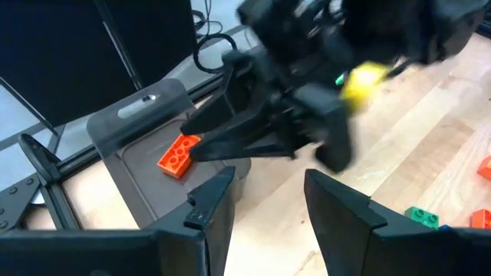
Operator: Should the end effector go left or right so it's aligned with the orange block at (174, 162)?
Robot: Left
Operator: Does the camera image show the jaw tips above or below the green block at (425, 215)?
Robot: Above
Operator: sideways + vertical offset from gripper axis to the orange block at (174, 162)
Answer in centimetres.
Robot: Left 11.5 centimetres, down 9.3 centimetres
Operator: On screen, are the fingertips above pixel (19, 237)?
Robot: Yep
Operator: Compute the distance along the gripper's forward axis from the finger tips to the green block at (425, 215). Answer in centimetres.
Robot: About 17.2 centimetres
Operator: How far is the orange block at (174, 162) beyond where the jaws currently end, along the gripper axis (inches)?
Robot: About 8.8 inches
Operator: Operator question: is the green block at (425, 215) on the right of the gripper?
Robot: Yep
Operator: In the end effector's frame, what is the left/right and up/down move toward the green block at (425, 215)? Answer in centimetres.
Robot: Right 22.0 centimetres, down 14.4 centimetres
